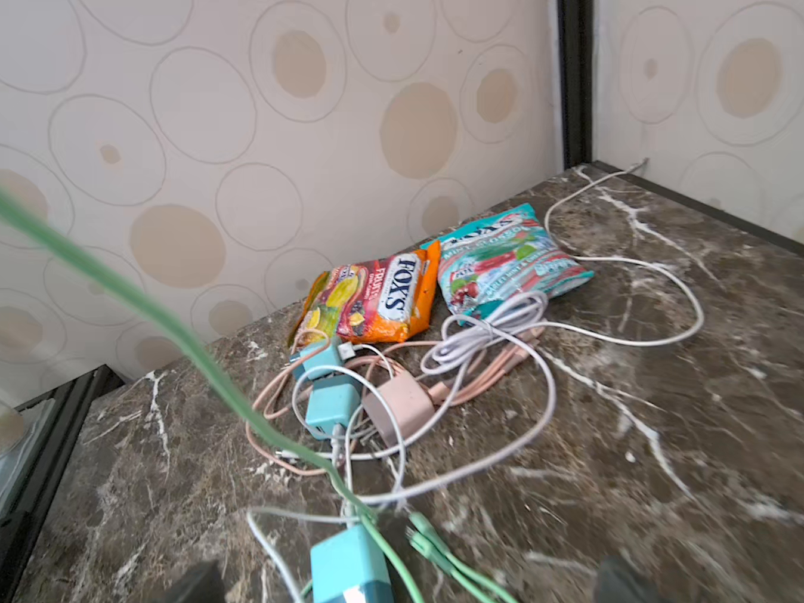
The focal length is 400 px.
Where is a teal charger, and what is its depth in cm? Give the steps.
Pixel: (351, 579)
Endpoints: (312, 584), (387, 567)
Size in the image = √((387 - 312)² + (584 - 567)²) = 77 px
Physical size ≈ 4.5 cm
Distance from the camera = focal length · physical size / size in the image = 400 · 4.5 / 77 = 23.4 cm
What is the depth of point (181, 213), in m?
0.48
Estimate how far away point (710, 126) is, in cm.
40.1
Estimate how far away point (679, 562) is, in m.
0.21
